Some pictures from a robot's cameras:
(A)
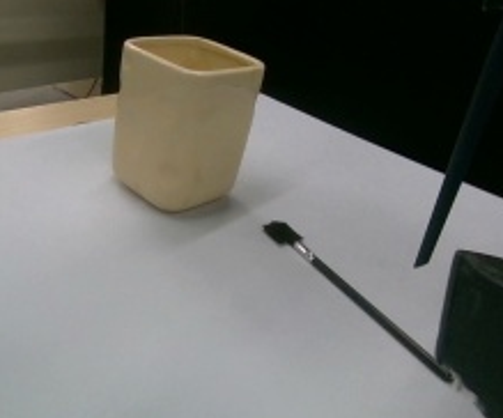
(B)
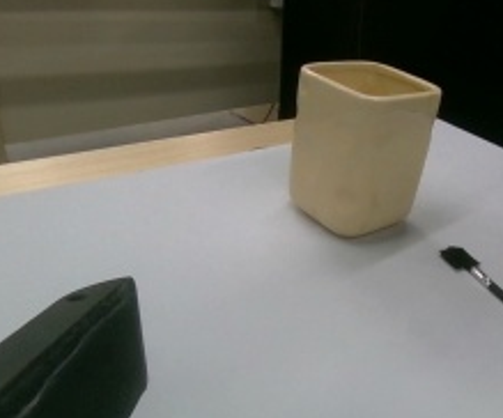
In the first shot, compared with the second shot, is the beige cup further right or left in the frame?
Left.
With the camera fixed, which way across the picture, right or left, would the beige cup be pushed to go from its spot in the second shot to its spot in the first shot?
Left.
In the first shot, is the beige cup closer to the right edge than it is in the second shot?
No.
